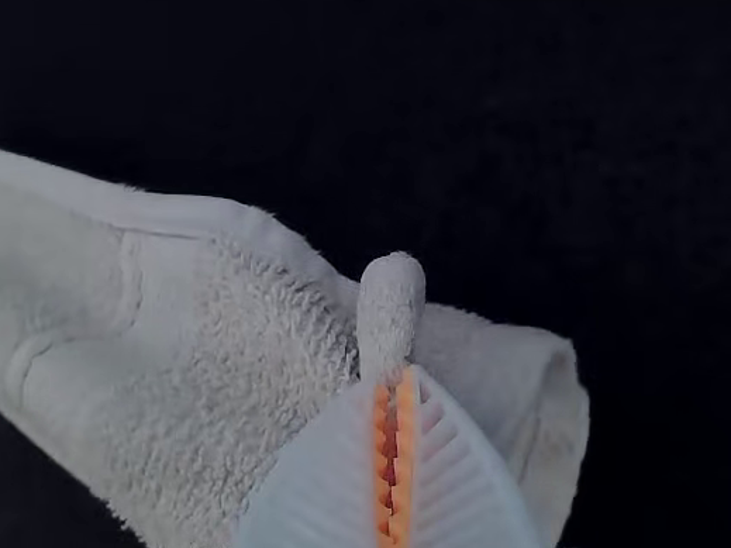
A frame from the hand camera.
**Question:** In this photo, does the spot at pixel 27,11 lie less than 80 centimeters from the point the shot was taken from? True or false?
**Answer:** True

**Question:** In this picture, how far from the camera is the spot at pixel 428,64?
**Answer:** About 0.233 meters

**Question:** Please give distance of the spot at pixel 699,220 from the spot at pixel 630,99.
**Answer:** About 0.040 meters

